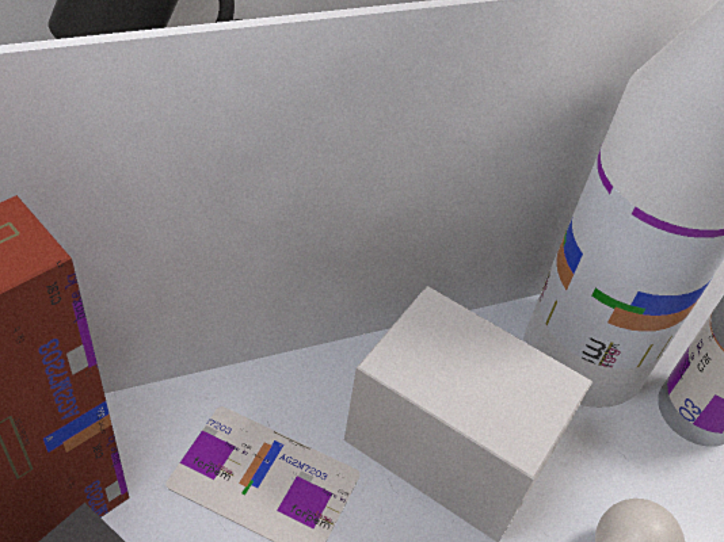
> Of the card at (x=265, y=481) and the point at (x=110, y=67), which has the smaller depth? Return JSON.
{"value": "point at (x=110, y=67)"}
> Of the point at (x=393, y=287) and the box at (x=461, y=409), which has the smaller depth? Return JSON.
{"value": "box at (x=461, y=409)"}
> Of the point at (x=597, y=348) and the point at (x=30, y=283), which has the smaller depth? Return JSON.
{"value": "point at (x=30, y=283)"}
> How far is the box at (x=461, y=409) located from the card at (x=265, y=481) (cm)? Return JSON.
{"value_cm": 11.4}
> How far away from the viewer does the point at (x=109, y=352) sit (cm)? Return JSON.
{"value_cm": 43.4}
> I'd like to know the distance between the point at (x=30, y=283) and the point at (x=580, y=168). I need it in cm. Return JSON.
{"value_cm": 29.1}
